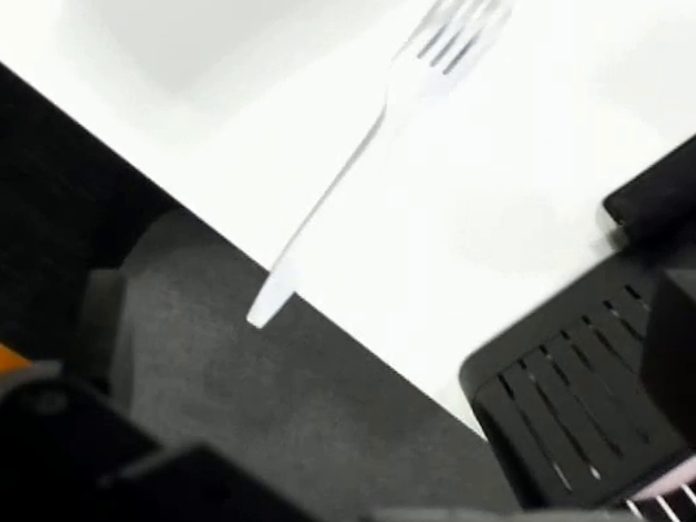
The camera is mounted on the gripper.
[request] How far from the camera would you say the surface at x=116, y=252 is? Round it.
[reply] 105 centimeters or so.
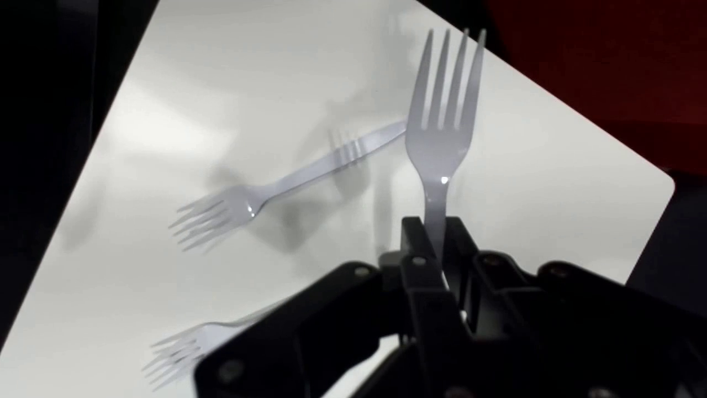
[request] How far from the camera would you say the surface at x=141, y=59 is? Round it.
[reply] 24 centimeters or so.
